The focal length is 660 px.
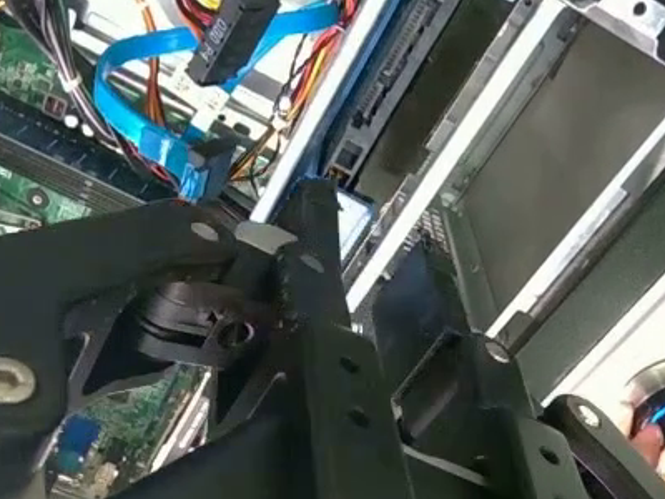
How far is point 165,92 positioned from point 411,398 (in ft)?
0.750

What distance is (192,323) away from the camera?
10.4 cm

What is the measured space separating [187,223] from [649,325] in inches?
14.62

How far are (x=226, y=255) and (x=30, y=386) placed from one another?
0.163ft

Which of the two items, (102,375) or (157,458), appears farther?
(157,458)

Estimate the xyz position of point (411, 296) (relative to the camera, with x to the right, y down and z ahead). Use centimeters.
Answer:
(1.7, 1.0, 14.3)

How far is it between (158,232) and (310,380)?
0.038 m

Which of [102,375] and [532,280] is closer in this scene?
[102,375]

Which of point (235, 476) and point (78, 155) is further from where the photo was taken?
point (78, 155)

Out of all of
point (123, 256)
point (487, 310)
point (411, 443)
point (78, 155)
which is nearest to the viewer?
point (123, 256)

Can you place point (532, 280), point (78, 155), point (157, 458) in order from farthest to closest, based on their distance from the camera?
point (157, 458) > point (78, 155) > point (532, 280)

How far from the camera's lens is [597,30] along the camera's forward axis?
0.289m

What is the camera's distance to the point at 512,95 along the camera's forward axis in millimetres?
336

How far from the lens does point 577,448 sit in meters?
0.113

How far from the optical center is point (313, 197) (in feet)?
0.473

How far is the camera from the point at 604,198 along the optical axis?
0.594 feet

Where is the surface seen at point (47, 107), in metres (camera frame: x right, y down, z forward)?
(-0.142, -0.071, 0.329)

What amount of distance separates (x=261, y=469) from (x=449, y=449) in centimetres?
4.4

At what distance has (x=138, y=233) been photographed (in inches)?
3.93

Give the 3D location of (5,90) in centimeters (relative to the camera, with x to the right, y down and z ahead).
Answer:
(-16.5, -8.0, 33.2)

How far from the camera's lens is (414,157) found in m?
0.194

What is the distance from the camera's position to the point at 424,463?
0.088 meters

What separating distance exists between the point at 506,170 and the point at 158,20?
0.604ft
